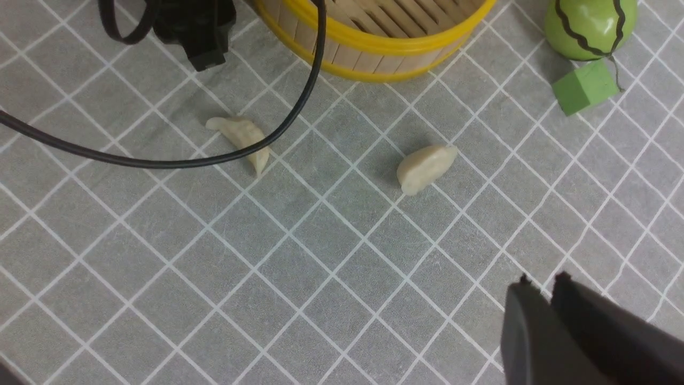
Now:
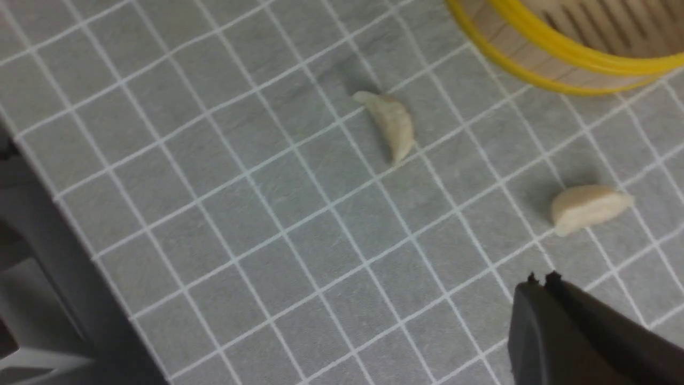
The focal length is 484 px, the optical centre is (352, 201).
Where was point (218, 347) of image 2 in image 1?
out of view
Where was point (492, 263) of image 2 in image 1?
[364, 235]
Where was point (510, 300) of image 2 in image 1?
[387, 261]
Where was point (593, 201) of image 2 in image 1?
[429, 160]
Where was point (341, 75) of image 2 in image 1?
[191, 110]
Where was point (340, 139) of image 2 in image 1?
[203, 165]
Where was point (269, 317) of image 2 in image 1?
[175, 347]
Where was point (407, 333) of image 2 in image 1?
[307, 318]
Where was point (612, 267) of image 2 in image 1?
[460, 209]
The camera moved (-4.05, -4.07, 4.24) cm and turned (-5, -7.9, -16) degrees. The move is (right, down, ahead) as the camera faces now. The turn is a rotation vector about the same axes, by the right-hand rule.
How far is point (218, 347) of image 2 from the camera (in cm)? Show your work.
Match in image 1: out of view, so can't triangulate
Depth ≈ 33.4 cm
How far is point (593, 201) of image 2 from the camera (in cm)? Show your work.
Match in image 1: (429, 160)
Lens distortion: small
Corrected for the turn = (429, 160) rotated by (5, 7.9, 16) degrees = (515, 149)
Disparity in x = 515 − 593 = -78 px
Pixels from centre = 515 − 352 = 163 px
Depth = (focal length × move right − pixels from centre × move ahead) / disparity = (484 × (-4.05) − 163 × 4.24) / (-78) = (-1960.2 − 691.12) / (-78) = -2651.32 / (-78) = 34.0 cm
